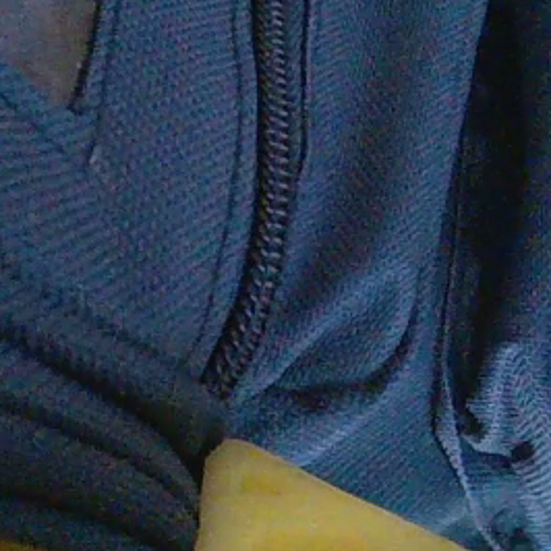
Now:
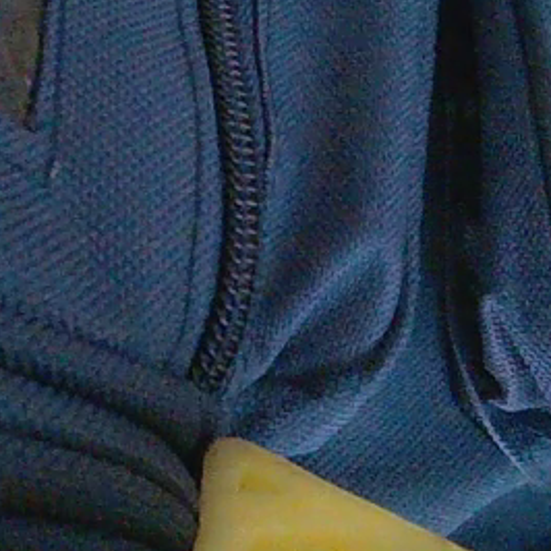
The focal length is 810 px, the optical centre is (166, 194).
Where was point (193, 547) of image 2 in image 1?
on the gripper
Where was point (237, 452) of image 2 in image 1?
moved
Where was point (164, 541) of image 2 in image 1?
on the gripper
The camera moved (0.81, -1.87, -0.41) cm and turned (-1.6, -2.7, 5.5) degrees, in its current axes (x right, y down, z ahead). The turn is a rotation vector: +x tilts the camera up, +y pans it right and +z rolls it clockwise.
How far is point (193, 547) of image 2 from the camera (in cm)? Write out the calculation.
In image 1: it moves with the camera, so can't triangulate
Depth by eye: about 6.8 cm
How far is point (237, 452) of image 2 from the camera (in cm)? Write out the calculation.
In image 1: it moved, so can't triangulate
Depth by eye: about 8.7 cm
